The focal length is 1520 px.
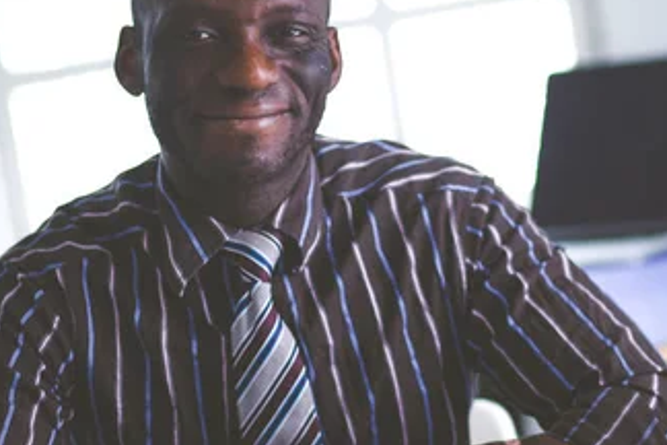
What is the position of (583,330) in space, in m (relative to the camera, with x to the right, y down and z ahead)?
(0.27, 0.11, 1.61)

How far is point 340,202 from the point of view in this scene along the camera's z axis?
174cm

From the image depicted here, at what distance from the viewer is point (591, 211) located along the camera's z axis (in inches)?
125

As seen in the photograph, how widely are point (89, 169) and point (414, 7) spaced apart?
976mm

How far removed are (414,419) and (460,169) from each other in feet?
0.97

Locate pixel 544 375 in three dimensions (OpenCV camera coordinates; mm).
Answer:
(228, 166, 1640)

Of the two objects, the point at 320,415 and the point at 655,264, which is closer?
the point at 320,415

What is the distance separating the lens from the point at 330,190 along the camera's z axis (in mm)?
1748

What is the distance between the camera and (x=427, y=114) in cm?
412

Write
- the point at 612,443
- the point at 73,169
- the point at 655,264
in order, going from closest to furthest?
the point at 612,443, the point at 655,264, the point at 73,169

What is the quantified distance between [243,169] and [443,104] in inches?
98.7

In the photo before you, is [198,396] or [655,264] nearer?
[198,396]

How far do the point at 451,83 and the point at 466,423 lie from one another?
2447 mm

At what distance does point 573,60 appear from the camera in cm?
409

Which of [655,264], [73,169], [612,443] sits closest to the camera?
[612,443]

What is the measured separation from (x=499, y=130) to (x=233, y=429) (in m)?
2.59

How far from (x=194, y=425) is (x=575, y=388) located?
16.2 inches

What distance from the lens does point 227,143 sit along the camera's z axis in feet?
5.40

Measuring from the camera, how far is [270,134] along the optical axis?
5.40ft

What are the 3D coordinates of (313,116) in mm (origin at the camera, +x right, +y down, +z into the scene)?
(-21, -117, 1684)

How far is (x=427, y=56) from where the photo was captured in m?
4.12

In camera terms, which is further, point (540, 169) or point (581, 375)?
point (540, 169)

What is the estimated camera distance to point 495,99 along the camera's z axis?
412cm
